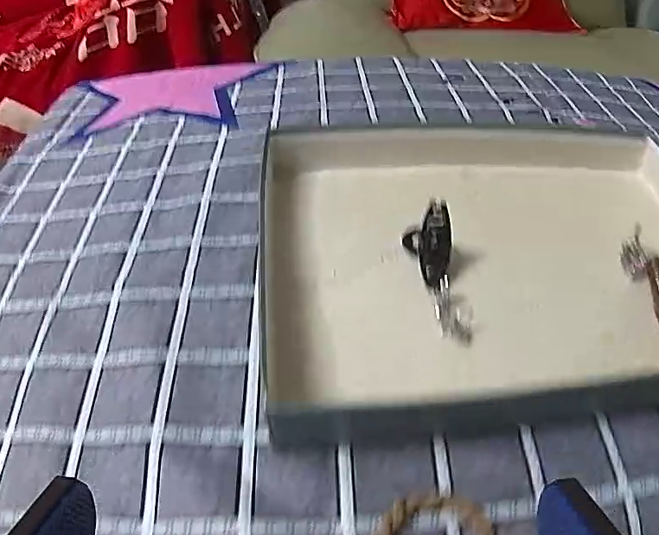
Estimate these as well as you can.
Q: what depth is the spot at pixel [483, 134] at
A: 0.349 metres
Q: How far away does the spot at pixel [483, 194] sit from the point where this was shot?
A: 0.337 metres
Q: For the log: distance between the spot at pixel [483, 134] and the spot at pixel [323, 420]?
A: 0.243 metres
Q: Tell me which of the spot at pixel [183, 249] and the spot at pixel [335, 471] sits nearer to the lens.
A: the spot at pixel [335, 471]
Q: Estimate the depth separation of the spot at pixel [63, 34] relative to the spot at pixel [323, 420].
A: 0.753 metres
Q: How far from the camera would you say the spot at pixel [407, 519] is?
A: 0.185 metres
